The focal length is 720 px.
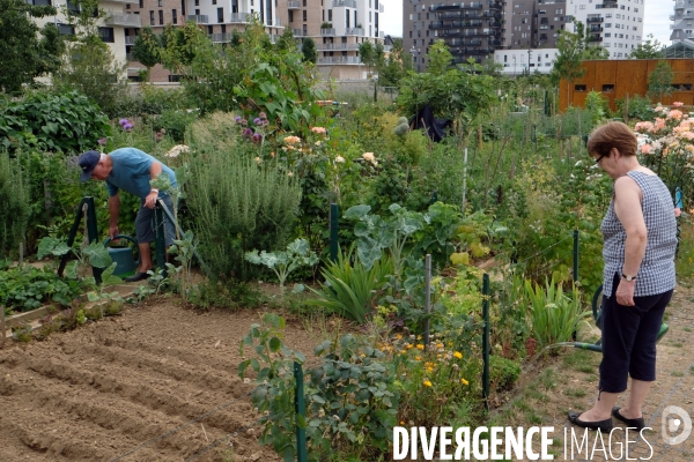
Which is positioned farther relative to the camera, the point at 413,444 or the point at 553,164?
the point at 553,164

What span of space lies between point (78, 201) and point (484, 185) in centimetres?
459

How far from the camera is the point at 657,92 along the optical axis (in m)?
27.6

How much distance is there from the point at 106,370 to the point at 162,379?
45 centimetres

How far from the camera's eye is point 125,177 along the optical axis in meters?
6.61

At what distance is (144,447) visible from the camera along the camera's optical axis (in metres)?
3.73

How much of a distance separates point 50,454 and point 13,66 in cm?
2489

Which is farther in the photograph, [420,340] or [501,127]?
[501,127]

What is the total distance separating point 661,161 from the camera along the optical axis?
27.0 ft

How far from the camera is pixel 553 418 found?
437 cm

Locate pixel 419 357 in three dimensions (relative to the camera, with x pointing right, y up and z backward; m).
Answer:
(0.42, -0.74, -4.18)

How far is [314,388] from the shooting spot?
3328 millimetres

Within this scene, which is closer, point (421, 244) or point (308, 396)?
point (308, 396)

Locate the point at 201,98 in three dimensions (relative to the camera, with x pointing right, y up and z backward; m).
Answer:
(-3.07, 2.80, -15.21)

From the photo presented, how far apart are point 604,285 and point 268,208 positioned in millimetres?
2923

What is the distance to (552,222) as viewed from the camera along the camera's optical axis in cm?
644

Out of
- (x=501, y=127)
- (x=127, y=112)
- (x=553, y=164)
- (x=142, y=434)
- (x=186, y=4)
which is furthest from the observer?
(x=186, y=4)

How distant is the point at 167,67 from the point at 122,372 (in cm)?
1663

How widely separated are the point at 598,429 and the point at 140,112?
19416 millimetres

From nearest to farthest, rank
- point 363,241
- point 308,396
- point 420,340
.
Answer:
1. point 308,396
2. point 420,340
3. point 363,241

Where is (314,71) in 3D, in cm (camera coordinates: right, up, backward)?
(-43, 209, -939)

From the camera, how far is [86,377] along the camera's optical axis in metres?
4.64

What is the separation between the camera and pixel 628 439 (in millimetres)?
4117
